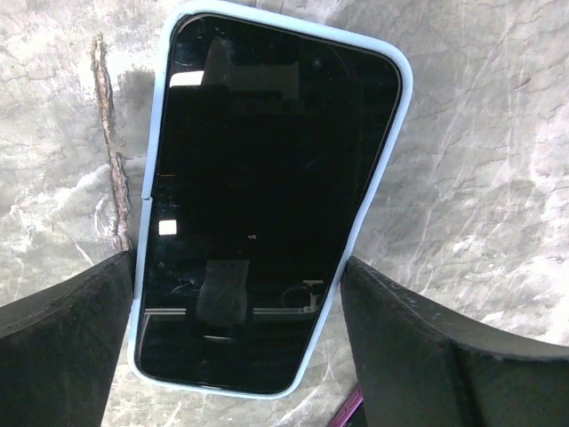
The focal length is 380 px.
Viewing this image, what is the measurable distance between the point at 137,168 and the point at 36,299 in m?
0.06

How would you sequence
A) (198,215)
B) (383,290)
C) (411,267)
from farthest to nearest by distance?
1. (411,267)
2. (198,215)
3. (383,290)

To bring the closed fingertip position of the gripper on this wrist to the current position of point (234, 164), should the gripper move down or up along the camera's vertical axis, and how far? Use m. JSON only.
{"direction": "up", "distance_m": 0.035}

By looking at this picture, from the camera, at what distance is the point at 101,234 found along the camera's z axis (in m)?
0.14

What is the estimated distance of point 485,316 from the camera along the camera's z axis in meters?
0.18

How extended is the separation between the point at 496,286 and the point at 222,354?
0.394 ft

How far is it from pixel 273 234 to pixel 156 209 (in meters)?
0.04

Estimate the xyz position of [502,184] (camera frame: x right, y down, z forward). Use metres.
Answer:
(0.081, -0.011, 0.149)

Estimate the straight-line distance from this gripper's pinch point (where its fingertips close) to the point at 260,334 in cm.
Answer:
3.2

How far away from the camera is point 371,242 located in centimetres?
15.5

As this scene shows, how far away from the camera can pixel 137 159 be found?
0.13 meters

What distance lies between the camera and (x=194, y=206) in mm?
131

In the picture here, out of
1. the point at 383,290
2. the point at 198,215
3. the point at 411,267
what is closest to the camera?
the point at 383,290

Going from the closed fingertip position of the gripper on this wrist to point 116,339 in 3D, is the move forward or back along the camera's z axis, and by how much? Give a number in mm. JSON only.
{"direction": "back", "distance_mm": 24}

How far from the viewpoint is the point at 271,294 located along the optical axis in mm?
148

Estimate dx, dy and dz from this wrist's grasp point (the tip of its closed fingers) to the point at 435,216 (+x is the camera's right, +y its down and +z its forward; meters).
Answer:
(0.076, -0.017, 0.004)

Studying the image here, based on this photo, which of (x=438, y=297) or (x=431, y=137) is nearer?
(x=431, y=137)

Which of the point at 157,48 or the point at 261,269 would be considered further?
the point at 261,269

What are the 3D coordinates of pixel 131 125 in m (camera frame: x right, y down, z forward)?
(-0.052, -0.029, 0.125)

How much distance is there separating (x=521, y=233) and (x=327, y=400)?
4.66 inches

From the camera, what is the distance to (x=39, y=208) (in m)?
0.14

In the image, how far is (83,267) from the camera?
148mm

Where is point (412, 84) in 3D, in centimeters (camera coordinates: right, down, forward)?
(4.0, -4.0, 12.4)

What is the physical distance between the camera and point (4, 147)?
0.407 ft

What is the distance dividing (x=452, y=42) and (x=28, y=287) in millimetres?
182

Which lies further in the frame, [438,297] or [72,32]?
[438,297]

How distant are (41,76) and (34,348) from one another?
0.09 m
